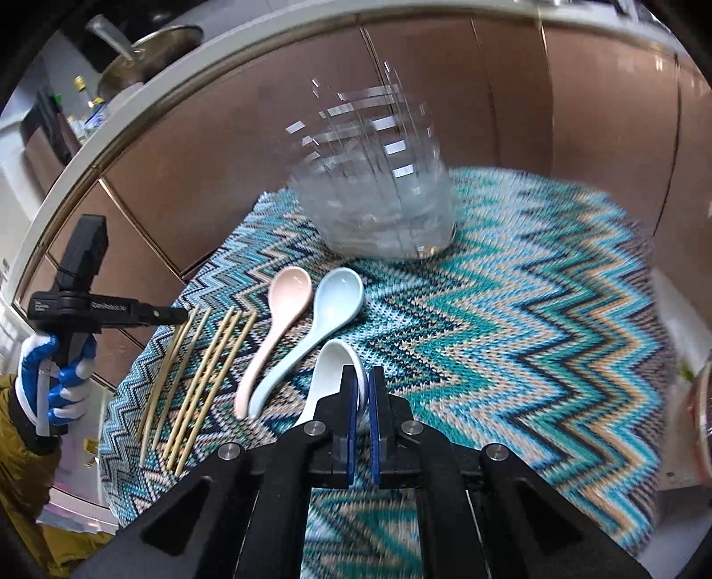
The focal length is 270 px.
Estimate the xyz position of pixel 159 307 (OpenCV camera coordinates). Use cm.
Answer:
(-20.2, 0.4, 22.0)

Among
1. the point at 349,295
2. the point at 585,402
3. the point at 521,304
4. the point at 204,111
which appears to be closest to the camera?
the point at 585,402

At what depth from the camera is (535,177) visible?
0.882 feet

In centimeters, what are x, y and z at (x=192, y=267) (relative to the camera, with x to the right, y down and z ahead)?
(-37.2, -7.9, 51.4)

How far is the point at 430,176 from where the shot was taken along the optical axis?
18.4 cm

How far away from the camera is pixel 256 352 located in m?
0.242

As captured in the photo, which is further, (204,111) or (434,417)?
(204,111)

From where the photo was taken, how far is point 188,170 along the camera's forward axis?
0.387m

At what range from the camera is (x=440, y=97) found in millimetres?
467

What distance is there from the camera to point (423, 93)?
17.80 inches

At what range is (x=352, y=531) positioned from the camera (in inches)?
4.91

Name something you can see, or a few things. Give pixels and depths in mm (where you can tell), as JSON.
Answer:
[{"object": "white ceramic spoon", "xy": [331, 374]}, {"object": "blue zigzag knitted mat", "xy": [511, 311], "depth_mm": 183}]

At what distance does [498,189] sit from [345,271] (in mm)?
208

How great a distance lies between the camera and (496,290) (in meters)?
0.199

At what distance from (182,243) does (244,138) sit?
248mm

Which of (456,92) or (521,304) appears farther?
(456,92)

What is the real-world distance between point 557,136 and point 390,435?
1.023 metres

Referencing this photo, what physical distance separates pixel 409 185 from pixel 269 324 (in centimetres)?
18.1
